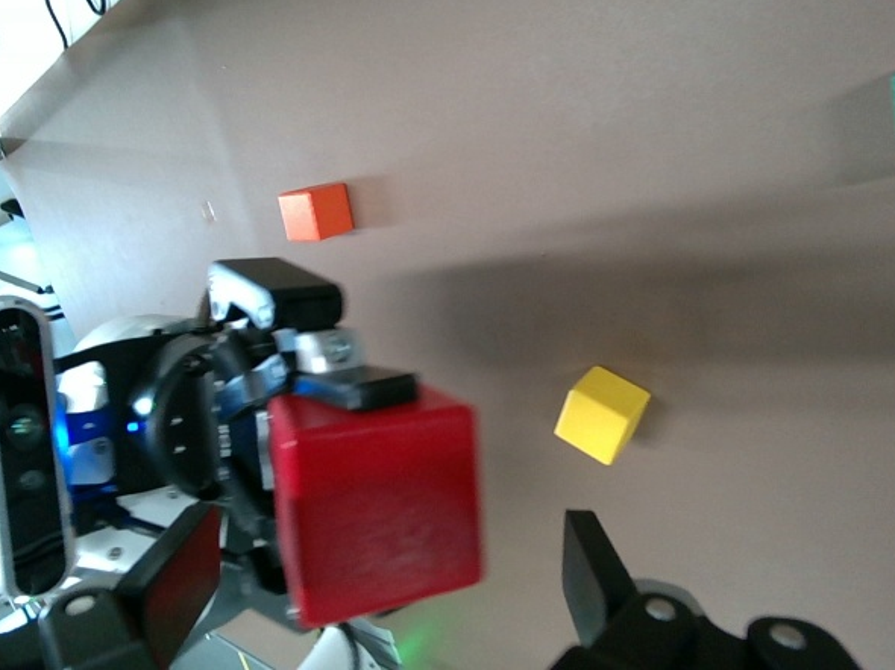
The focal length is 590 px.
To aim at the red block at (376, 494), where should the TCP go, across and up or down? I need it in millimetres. 6 to the left; 6 up
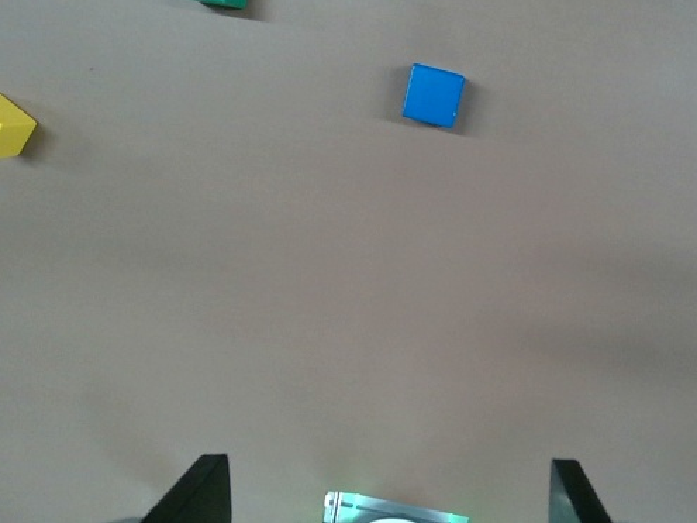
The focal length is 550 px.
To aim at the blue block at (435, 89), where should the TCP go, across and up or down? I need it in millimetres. 18 to the right; 188 up
